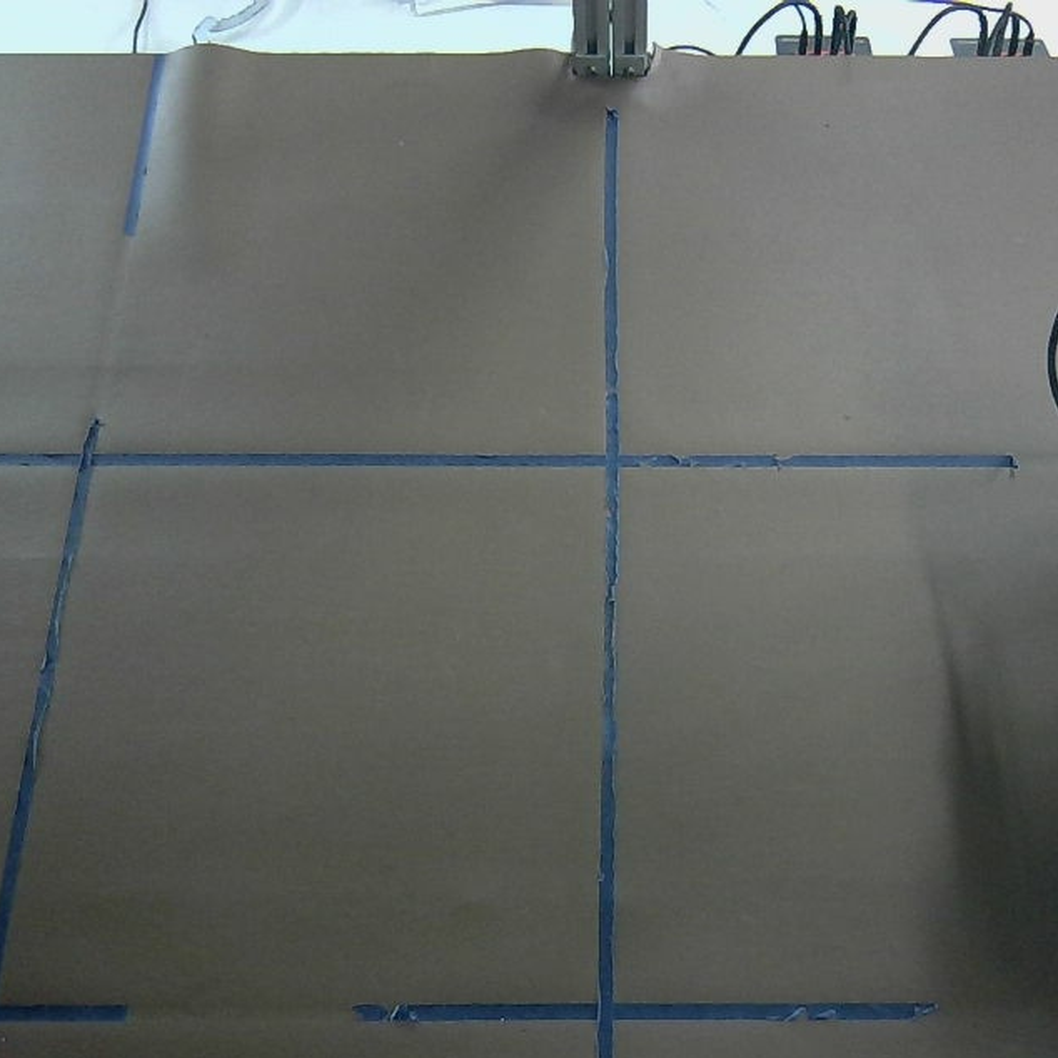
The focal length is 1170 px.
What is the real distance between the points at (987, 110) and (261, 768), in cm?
81.6
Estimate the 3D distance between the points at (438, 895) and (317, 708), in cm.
15.9
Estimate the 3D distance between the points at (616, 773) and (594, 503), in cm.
20.8
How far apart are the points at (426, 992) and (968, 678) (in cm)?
43.3
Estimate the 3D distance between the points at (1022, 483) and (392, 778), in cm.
51.8
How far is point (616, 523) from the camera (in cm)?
88.2
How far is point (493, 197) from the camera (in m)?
0.985
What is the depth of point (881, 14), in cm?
120.0
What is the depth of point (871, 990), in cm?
76.4
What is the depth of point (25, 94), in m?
1.022
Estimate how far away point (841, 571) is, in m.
0.866
